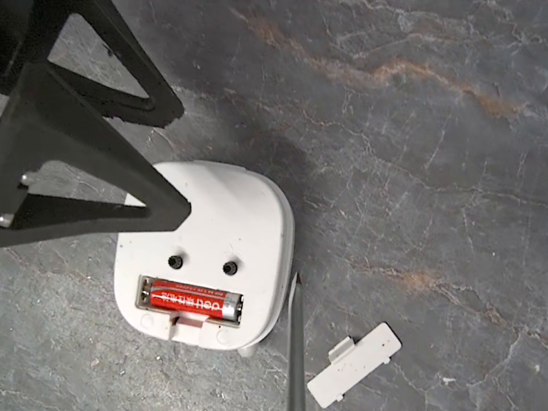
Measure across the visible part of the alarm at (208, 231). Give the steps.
True span ≈ 9.0 cm
Edges: (186, 344), (222, 164)
Span in pixels = √((222 - 186)² + (344 - 164)²) = 184 px
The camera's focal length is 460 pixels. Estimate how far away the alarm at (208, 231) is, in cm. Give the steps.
Depth = focal length · true span / span in pixels = 460 · 9.0 / 184 = 22.5 cm
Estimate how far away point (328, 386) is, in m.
0.270
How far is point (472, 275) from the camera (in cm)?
26.0
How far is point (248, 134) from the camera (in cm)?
27.6
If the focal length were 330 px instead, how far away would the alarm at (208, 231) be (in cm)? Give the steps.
Depth = focal length · true span / span in pixels = 330 · 9.0 / 184 = 16.1 cm
